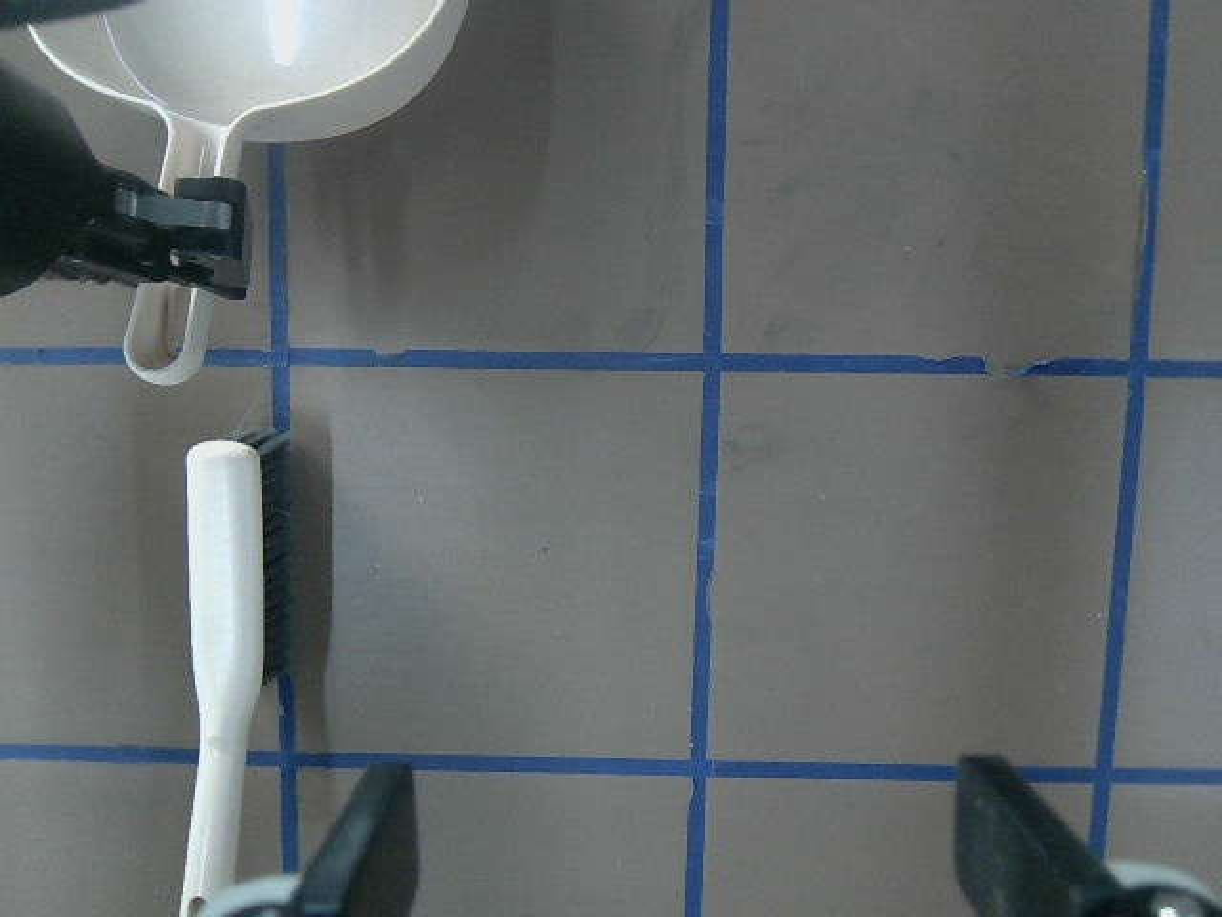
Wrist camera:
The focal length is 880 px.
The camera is 50.0 cm above the table.
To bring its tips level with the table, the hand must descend 34.8 cm.
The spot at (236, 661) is 5.4 cm above the table.
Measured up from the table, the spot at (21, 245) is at 22.6 cm.
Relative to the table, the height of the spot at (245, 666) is 5.3 cm.
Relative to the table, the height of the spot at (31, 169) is 22.9 cm.
